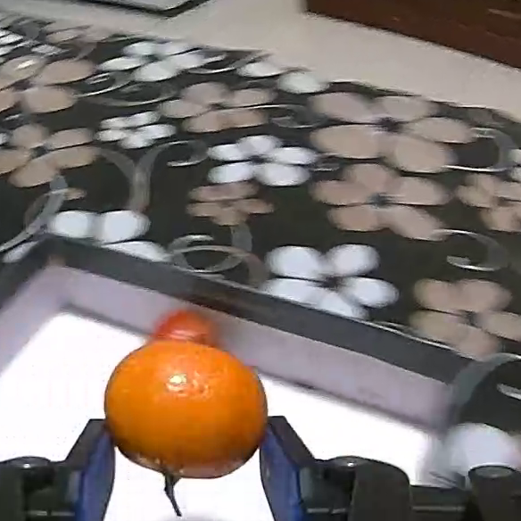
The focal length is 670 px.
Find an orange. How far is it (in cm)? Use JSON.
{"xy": [184, 406], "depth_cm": 13.1}
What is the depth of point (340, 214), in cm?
34.7
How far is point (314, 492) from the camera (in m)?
0.100
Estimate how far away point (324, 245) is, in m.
0.328
